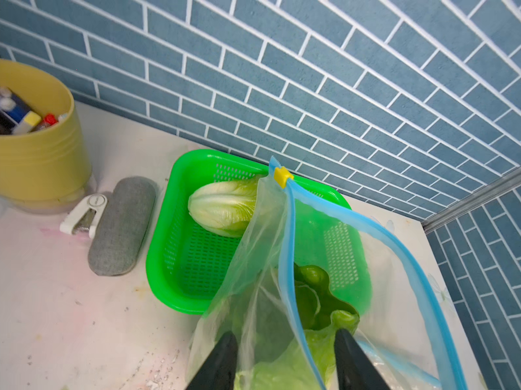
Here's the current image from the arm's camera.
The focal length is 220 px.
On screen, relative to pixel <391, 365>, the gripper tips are higher.
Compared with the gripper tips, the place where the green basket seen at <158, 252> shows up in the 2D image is higher.
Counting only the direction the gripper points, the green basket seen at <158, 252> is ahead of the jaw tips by 17 centimetres.
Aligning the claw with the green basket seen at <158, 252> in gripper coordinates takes 16 centimetres left and 9 centimetres down.
